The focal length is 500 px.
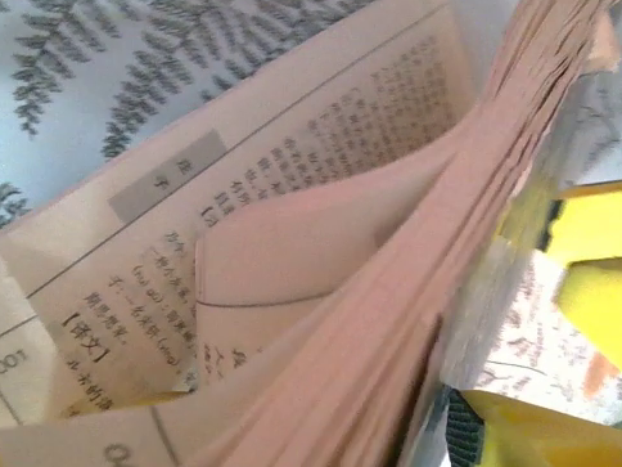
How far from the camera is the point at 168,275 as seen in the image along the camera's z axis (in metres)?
0.126

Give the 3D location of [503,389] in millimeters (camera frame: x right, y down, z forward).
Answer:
(99, 80, 256)

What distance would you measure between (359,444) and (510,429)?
2.3 cm

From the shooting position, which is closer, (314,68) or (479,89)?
(314,68)

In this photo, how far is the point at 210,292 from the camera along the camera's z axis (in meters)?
0.121

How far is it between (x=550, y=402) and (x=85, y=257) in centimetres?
29.0

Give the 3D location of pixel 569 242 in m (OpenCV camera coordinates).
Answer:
(0.110, 0.004, 0.210)

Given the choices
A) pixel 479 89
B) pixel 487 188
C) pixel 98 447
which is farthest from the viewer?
pixel 479 89

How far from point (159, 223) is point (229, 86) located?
3.8cm

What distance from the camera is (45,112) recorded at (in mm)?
102

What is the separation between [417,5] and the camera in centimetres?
16.2

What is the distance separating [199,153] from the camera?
125 millimetres

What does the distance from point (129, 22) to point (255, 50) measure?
0.106 feet

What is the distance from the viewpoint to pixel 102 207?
0.113 metres

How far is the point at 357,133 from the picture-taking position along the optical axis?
157 millimetres

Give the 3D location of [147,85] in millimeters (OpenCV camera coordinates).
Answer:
(-37, -34, 114)

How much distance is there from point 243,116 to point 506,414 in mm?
92

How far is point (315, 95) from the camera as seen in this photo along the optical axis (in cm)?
14.3

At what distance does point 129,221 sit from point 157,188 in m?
0.010

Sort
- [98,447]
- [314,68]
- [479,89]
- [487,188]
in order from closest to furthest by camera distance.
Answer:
[98,447] < [487,188] < [314,68] < [479,89]

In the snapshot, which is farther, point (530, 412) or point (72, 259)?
point (72, 259)

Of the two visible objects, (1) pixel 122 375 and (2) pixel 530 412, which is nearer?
(2) pixel 530 412

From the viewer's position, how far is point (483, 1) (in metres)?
0.183
